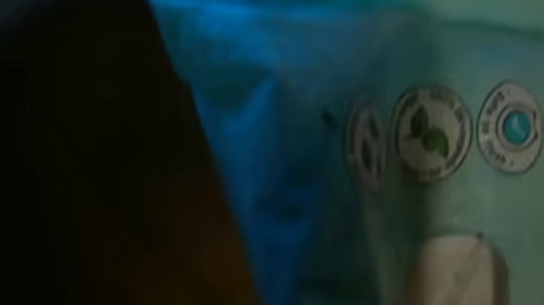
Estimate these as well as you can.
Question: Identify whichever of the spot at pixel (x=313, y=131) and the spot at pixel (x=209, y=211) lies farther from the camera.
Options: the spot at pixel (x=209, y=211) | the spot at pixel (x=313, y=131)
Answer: the spot at pixel (x=209, y=211)

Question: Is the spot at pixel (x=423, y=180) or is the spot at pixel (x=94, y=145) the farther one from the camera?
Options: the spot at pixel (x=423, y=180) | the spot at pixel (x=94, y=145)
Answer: the spot at pixel (x=94, y=145)

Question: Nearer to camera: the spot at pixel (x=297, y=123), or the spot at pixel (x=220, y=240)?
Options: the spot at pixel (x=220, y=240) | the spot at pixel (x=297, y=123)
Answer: the spot at pixel (x=297, y=123)

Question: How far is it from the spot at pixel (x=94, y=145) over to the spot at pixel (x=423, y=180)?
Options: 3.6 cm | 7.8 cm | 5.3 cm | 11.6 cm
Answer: 11.6 cm

